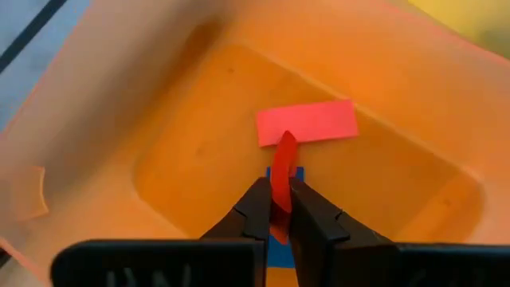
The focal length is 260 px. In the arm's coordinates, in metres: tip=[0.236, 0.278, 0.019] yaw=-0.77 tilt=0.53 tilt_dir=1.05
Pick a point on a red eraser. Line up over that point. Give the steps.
Red eraser: pixel (278, 185)
Spot straight below the gripper: (284, 191)
Error right in the picture ≈ -0.001 m
Error up in the picture ≈ 0.002 m
Picture right, in the arm's axes = (cos(yaw), sin(yaw)) = (cos(-0.77), sin(-0.77)) = (0.718, -0.696)
Picture up, in the arm's axes = (-sin(yaw), cos(yaw)) = (0.696, 0.718)
Move = error right × picture right + error up × picture up = -0.001 × (0.718, -0.696) + 0.002 × (0.696, 0.718) = (0.001, 0.002) m
New position = tip + move = (0.236, 0.278) + (0.001, 0.002) = (0.237, 0.280) m
Length of the move = √(0.001² + 0.002²) = 0.002 m
Lined up before moving (within 0.02 m)? 0.002 < 0.02, so yes
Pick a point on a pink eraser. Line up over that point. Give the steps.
Pink eraser: pixel (307, 123)
Spot straight below the gripper: (284, 191)
Error right in the picture ≈ 0.013 m
Error up in the picture ≈ 0.034 m
Picture right, in the arm's axes = (cos(yaw), sin(yaw)) = (cos(-0.77), sin(-0.77)) = (0.718, -0.696)
Picture up, in the arm's axes = (-sin(yaw), cos(yaw)) = (0.696, 0.718)
Move = error right × picture right + error up × picture up = 0.013 × (0.718, -0.696) + 0.034 × (0.696, 0.718) = (0.033, 0.015) m
New position = tip + move = (0.236, 0.278) + (0.033, 0.015) = (0.269, 0.293) m
Length of the move = √(0.033² + 0.015²) = 0.036 m
Lined up before moving (within 0.02 m)? 0.036 ≥ 0.02, so no
